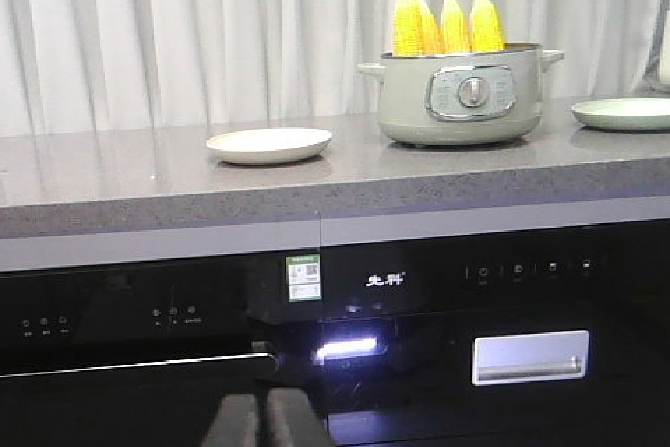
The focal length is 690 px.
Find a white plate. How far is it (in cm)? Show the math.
Position in the image: (251, 154)
Opposite edges: (211, 150), (328, 142)
Size in the image = sqrt((328 - 211)**2 + (150 - 142)**2) = 117 px
Physical size ~ 17.3 cm
Distance from the camera = focal length * physical size / size in the image = 690 * 17.3 / 117 = 102.0 cm
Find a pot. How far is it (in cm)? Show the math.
Position in the image: (465, 98)
Opposite edges: (378, 103), (541, 90)
Size in the image = sqrt((541 - 378)**2 + (103 - 90)**2) = 164 px
Physical size ~ 23.1 cm
Distance from the camera = focal length * physical size / size in the image = 690 * 23.1 / 164 = 97.2 cm
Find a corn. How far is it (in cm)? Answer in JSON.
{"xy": [487, 37], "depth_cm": 108.8}
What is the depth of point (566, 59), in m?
1.474
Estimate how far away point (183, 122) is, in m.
1.488
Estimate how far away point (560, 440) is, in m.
1.044
